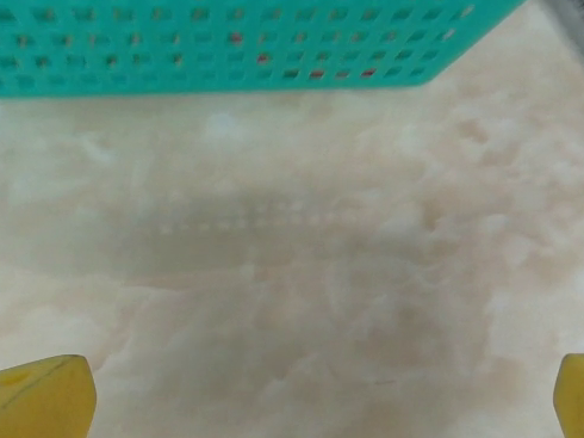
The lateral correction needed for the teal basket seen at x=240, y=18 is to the left.
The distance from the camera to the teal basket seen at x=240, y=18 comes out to 5 inches.
